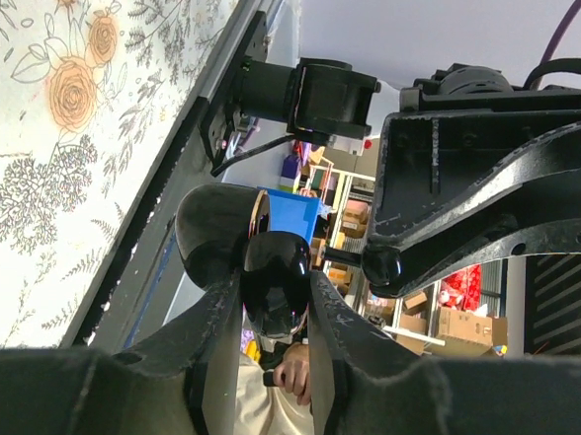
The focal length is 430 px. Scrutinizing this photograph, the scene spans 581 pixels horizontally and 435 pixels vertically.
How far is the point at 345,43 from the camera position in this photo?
2.584 feet

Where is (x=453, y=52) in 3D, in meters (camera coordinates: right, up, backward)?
(0.282, 0.287, -0.748)

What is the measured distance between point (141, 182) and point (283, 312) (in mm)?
246

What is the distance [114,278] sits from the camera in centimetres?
32.5

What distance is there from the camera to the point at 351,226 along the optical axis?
13.858 feet

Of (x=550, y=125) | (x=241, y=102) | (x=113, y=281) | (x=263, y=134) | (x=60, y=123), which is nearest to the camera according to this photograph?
(x=550, y=125)

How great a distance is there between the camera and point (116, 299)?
13.13 inches

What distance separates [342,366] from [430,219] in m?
0.101

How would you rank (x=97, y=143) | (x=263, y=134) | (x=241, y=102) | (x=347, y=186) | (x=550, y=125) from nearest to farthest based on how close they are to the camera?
(x=550, y=125) → (x=97, y=143) → (x=241, y=102) → (x=263, y=134) → (x=347, y=186)

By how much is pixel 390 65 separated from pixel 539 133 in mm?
669

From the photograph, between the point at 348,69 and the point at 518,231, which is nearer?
the point at 518,231

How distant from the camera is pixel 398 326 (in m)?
3.933

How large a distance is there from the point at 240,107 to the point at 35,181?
0.297 meters

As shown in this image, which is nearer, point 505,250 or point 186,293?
point 505,250

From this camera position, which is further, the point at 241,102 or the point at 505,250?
the point at 241,102

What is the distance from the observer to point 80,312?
0.291 metres

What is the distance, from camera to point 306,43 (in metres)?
0.808

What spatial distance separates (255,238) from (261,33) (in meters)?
0.454

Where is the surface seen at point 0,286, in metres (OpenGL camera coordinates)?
(-0.150, -0.036, -0.213)

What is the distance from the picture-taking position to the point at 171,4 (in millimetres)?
320

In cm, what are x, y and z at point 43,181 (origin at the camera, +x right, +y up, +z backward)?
(-13.5, 1.9, -22.8)

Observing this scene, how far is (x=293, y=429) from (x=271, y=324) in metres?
1.021

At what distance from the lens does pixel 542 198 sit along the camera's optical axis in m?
0.208
